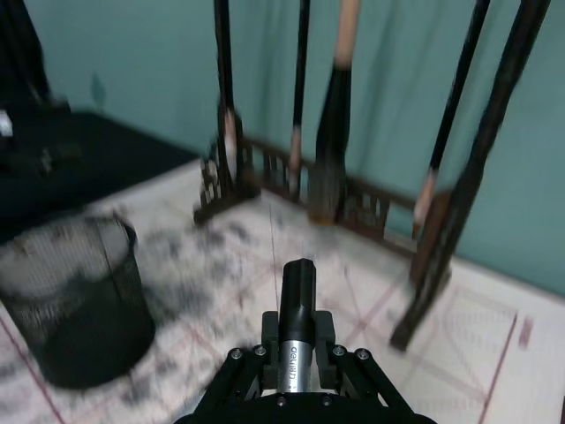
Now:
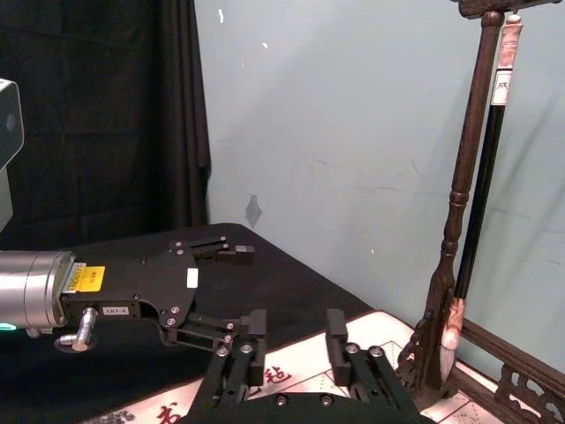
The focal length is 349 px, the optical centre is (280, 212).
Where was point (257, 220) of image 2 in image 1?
[104, 98]
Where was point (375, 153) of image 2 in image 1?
[188, 10]
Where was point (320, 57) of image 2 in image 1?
out of view
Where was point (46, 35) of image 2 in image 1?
out of view
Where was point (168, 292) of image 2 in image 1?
out of view
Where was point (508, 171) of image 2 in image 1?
[278, 15]
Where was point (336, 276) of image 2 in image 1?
[181, 138]
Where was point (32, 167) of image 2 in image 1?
out of view
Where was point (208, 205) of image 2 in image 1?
[53, 93]
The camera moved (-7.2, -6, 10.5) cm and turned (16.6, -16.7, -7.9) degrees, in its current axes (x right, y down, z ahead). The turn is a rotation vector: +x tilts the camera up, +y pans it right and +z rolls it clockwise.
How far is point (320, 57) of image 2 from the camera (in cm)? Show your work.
Match in image 1: out of view, so can't triangulate
Estimated depth: about 53.1 cm
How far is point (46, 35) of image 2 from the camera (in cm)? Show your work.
Match in image 1: out of view, so can't triangulate
Estimated depth: about 73.3 cm
